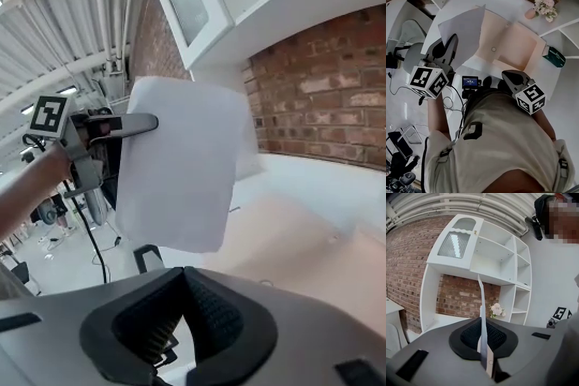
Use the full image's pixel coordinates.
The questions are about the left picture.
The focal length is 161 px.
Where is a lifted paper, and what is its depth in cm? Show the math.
Pixel: (178, 162)
Edge pixels: (121, 156), (236, 175)
Apparent span = sqrt((236 - 121)^2 + (175 - 156)^2) = 117 px
Actual span: about 19.0 cm
Distance = focal length * actual span / apparent span = 161 * 19.0 / 117 = 26.1 cm
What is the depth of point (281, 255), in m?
0.302
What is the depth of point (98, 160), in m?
0.231
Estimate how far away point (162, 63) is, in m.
1.414
